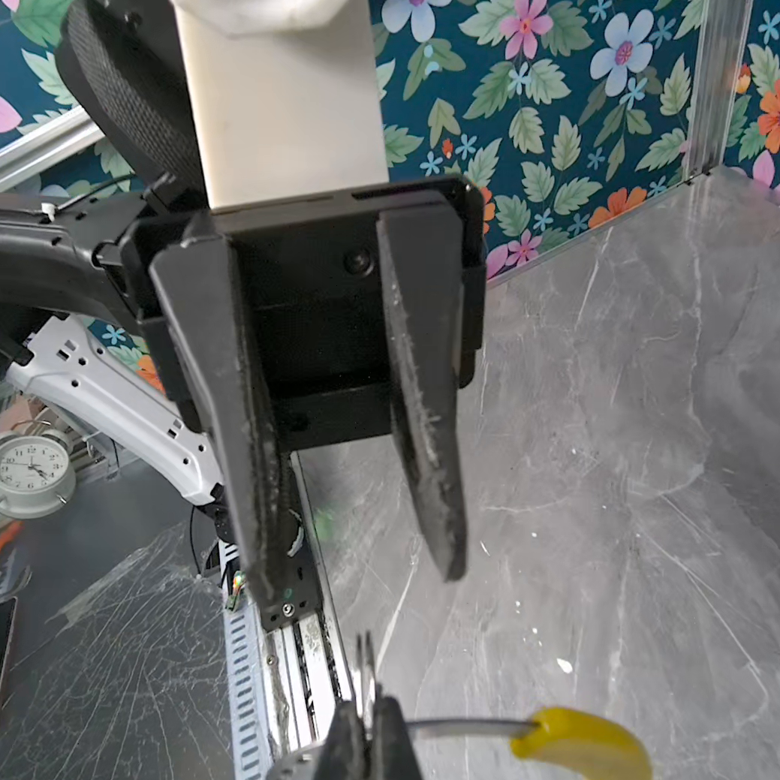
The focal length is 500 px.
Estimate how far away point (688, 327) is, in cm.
60.0
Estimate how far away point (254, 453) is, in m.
0.10
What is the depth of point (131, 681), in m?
0.57
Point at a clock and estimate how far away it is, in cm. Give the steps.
Pixel: (31, 471)
Opposite edges: (27, 434), (32, 517)
Size in pixels = √((32 − 27)² + (517 − 434)²) = 83 px
True size ≈ 12.0 cm
Distance from the camera = focal length × true size / size in pixels = 500 × 12.0 / 83 = 72.3 cm
